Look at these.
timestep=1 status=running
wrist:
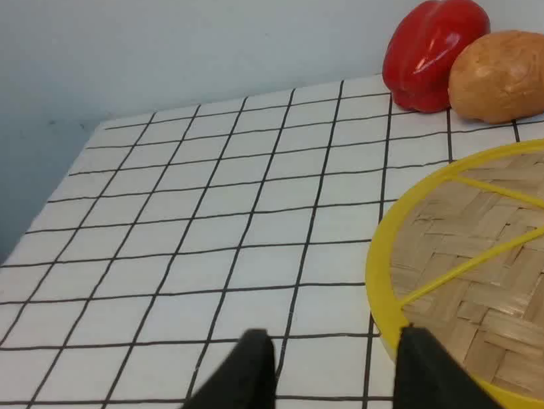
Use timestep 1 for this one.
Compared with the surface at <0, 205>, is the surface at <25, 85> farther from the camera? Nope
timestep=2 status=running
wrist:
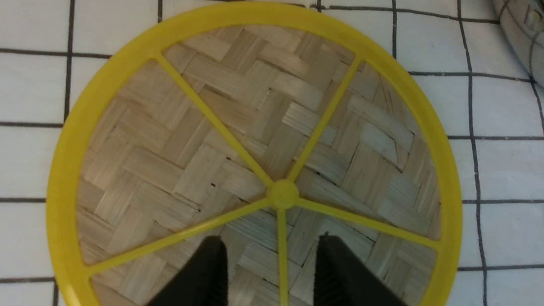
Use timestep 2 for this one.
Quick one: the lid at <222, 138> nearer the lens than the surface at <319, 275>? Nope
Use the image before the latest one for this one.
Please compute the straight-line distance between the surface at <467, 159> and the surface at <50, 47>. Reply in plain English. The direct distance between the surface at <467, 159> and the surface at <50, 47> works out to 0.396 m.
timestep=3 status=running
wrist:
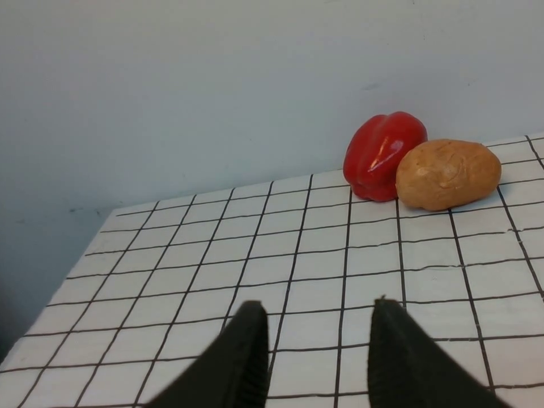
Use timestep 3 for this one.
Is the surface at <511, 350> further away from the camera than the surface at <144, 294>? Nope
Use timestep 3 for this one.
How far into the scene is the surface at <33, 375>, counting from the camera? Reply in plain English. The depth of the surface at <33, 375> is 0.420 m.
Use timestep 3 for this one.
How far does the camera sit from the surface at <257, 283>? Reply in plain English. The surface at <257, 283> sits 0.450 m from the camera.
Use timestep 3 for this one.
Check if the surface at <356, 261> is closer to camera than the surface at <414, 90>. Yep
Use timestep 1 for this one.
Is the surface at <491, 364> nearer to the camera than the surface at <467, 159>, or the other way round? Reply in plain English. Between the surface at <491, 364> and the surface at <467, 159>, the nearer to the camera turns out to be the surface at <491, 364>.
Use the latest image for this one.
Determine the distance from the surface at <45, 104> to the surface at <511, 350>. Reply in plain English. The surface at <45, 104> and the surface at <511, 350> are 0.511 m apart.
